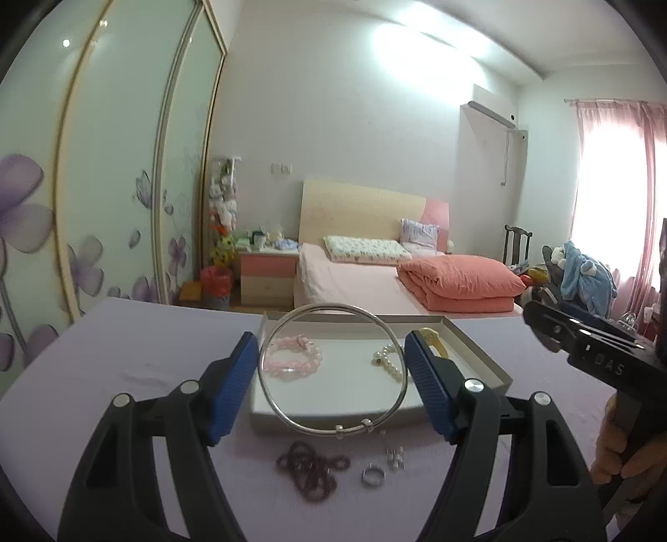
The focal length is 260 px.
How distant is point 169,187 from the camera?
1283 millimetres

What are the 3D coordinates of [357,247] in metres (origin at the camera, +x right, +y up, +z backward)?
(0.188, 0.187, -1.972)

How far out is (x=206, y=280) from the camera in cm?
174.6

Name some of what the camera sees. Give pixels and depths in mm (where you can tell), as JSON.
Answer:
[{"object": "bed", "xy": [354, 284], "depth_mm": 1495}, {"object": "dark red bead bracelet", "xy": [313, 469]}, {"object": "silver ring", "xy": [372, 475]}, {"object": "pink bead bracelet", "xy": [294, 360]}, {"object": "nightstand", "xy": [267, 271], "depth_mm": 1931}, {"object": "white tray", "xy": [472, 348], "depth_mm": 351}]

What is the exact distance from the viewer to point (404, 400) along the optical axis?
10.82 inches

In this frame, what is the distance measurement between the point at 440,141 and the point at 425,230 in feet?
3.17

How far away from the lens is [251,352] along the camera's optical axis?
10.4 centimetres

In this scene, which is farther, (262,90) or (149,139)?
(262,90)

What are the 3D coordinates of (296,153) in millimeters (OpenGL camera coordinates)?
(-314, 1022, -2027)

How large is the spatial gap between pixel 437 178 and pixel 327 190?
45.02 inches

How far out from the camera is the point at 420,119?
2.10m

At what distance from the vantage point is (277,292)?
199.5cm

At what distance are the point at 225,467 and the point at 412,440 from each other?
7.25 inches

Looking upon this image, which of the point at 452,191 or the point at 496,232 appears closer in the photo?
the point at 452,191

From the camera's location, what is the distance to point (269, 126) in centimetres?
190.6

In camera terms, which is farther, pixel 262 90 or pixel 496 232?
pixel 496 232

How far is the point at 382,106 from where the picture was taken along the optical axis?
2.01 m

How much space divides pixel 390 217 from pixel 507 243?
4.353 feet
